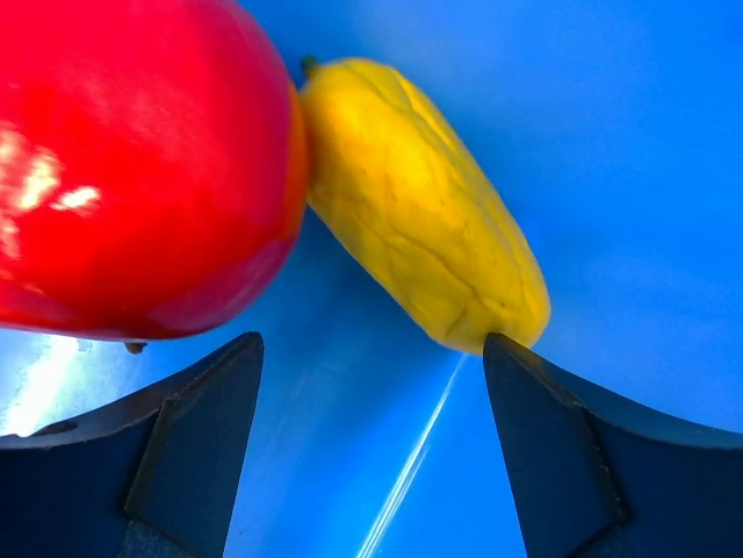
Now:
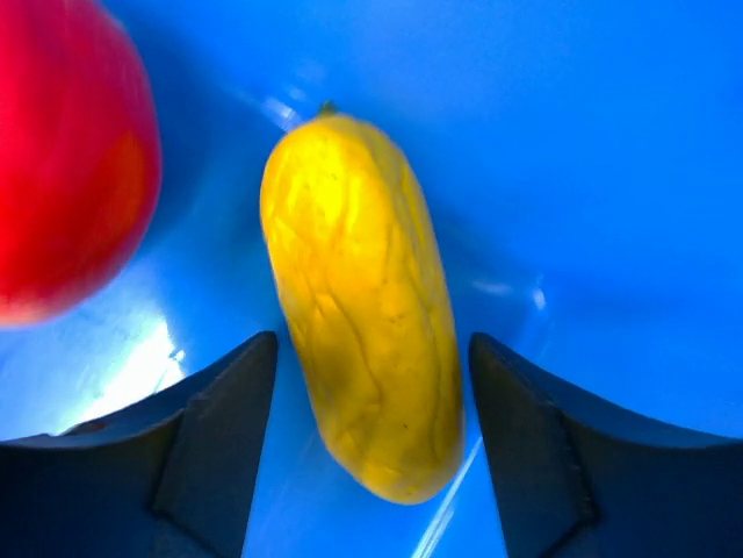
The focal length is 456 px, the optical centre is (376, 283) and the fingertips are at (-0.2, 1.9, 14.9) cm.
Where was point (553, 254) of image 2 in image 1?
[532, 191]
